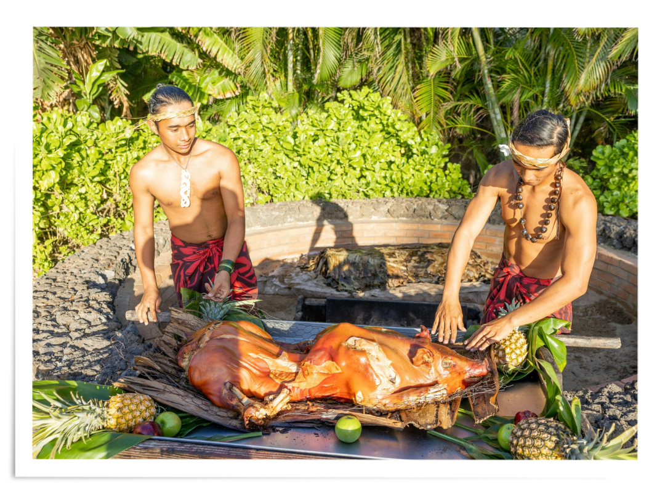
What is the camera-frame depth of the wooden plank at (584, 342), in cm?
294.7
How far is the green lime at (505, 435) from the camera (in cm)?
249.6
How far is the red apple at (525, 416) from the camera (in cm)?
260.9
